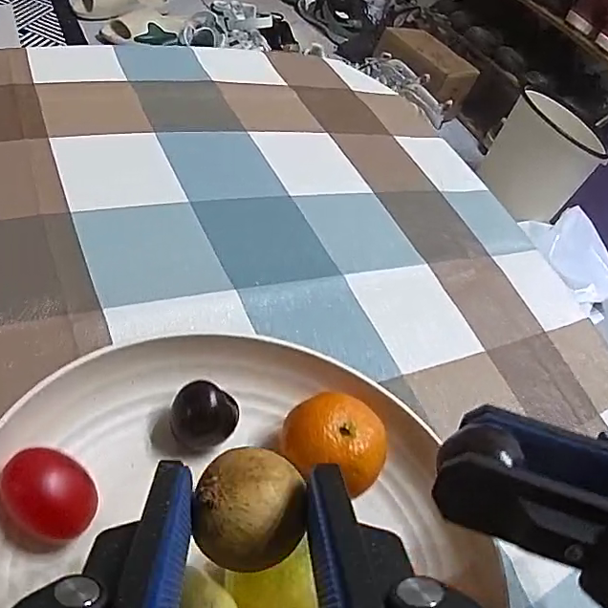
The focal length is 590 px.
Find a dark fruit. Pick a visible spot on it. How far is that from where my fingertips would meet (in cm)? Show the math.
Where the fingertips would meet: at (247, 479), depth ≈ 13.1 cm
Dark fruit: at (204, 416), depth ≈ 20.3 cm
Forward = object depth - fingertip depth = 20.3 - 13.1 = 7.2 cm
Right of the fingertips ≈ -1.5 cm
Down from the fingertips ≈ -0.3 cm
Straight-line distance = sqrt(forward^2 + right^2 + down^2) = sqrt(7.2^2 + (-1.5)^2 + (-0.3)^2) = 7.4 cm
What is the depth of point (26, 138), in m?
0.305
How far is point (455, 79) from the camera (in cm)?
131.4
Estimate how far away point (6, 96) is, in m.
0.323
